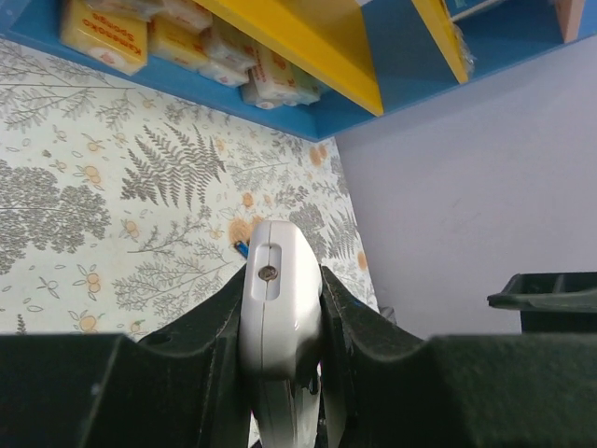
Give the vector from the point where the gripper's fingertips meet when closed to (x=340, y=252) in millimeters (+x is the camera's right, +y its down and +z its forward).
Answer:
(93, 29, 543)

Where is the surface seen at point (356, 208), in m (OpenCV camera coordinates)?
(0.148, -0.042, 0.828)

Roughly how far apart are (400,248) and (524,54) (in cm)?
41.9

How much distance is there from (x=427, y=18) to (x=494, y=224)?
455 millimetres

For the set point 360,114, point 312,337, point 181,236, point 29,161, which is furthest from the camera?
point 360,114

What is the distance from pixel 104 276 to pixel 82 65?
0.651ft

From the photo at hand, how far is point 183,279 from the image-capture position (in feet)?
1.260

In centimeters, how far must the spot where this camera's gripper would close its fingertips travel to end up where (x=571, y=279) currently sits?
17.7

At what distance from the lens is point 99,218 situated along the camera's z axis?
323mm

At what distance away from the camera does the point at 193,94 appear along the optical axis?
440 mm

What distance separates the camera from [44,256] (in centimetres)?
28.1

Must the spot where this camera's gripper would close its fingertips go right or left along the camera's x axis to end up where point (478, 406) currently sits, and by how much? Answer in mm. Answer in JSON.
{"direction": "right", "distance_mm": 17}

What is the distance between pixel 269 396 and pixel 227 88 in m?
0.467

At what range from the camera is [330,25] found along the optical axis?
492 millimetres

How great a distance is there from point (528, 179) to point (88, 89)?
0.692m

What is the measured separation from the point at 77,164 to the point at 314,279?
0.296 metres

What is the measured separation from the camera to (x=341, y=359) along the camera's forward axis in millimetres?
69

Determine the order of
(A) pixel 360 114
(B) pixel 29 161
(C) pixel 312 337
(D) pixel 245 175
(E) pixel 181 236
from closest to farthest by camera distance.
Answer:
(C) pixel 312 337 < (B) pixel 29 161 < (E) pixel 181 236 < (D) pixel 245 175 < (A) pixel 360 114

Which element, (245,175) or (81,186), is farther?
(245,175)

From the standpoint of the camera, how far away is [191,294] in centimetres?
38.8

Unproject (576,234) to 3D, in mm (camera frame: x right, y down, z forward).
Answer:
(492, 13, 624)

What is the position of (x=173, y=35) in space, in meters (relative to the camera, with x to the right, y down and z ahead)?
(-0.126, -0.206, 0.389)

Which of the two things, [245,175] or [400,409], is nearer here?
[400,409]

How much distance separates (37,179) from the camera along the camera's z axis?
28.8 centimetres

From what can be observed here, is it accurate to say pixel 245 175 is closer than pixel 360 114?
Yes

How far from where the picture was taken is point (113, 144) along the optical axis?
1.144 ft

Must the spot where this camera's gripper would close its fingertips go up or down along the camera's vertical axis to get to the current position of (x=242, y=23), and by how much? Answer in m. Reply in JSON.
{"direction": "up", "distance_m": 0.200}
